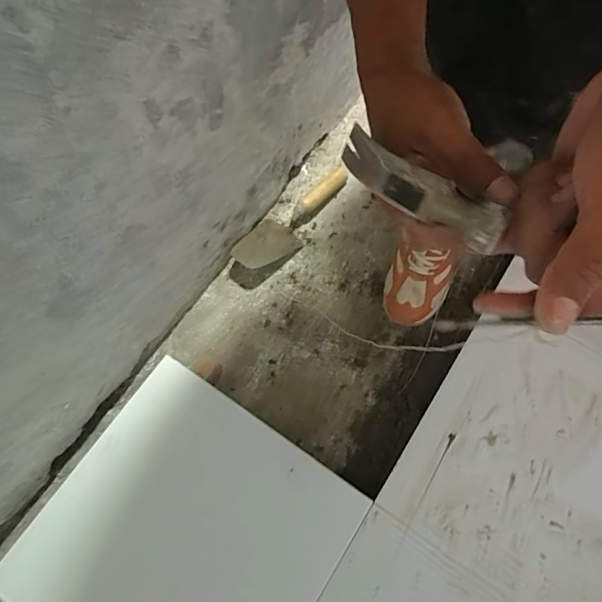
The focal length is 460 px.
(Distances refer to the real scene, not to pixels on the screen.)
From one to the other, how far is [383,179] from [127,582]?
2.297 ft

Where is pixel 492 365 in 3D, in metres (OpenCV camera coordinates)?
(0.315, 0.107, 0.751)

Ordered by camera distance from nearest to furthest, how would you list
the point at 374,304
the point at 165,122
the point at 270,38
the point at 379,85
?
the point at 379,85 < the point at 165,122 < the point at 270,38 < the point at 374,304

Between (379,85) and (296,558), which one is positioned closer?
(379,85)

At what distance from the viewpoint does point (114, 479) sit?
714 mm

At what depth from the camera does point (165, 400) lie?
2.503ft

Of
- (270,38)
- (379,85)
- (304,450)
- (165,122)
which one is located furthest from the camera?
(304,450)

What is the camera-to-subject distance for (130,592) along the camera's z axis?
664mm

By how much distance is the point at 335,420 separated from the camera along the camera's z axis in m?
0.777

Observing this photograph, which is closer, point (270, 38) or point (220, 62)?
point (220, 62)

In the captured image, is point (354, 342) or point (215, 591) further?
point (354, 342)

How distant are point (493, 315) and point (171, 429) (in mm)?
646

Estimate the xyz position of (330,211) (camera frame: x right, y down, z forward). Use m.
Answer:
(0.060, -0.181, 0.923)

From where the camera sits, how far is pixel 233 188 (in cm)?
74.9

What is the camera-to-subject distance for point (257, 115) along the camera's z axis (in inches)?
27.29

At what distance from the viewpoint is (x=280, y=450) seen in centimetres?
76.5

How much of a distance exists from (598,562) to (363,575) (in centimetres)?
32.9

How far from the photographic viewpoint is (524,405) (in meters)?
0.724

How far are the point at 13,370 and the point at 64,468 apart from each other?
30.8 cm

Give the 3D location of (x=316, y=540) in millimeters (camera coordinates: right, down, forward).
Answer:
(23, 357, 680)

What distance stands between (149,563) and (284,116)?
2.429 ft

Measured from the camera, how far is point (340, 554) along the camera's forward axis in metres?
0.657

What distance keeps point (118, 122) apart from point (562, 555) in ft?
2.608
